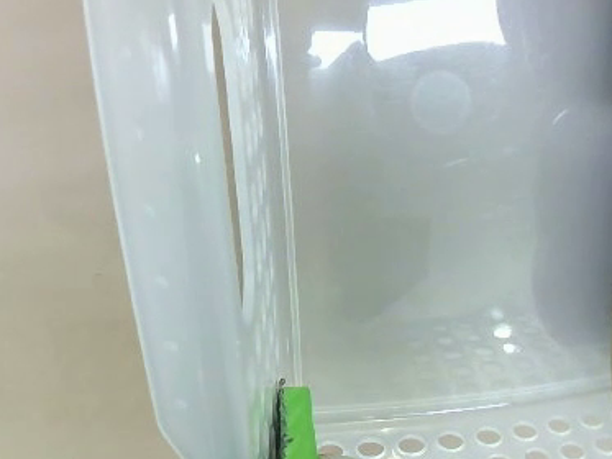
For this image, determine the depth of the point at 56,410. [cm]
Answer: About 19.8 centimeters.
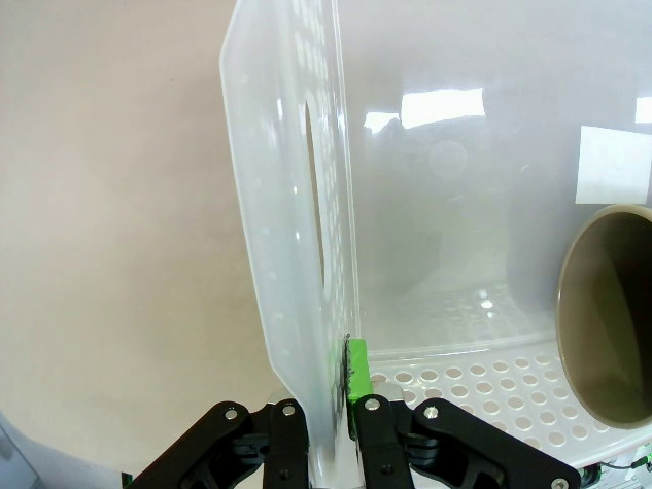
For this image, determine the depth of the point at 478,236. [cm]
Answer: About 18.6 centimeters.
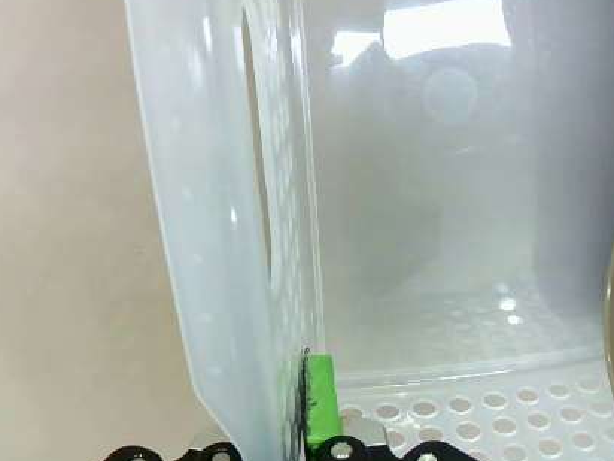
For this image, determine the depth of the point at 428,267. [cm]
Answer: About 19.7 centimeters.
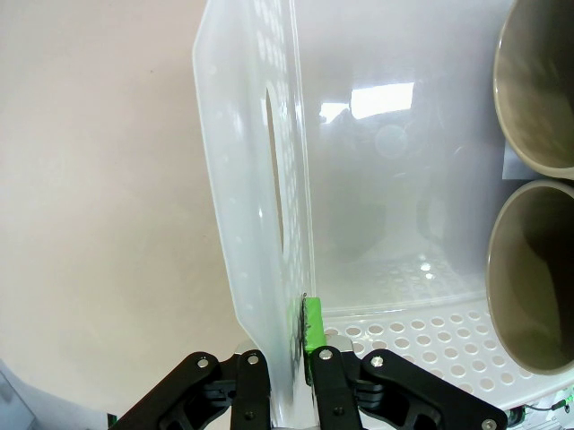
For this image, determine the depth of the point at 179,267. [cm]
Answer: About 19.3 centimeters.
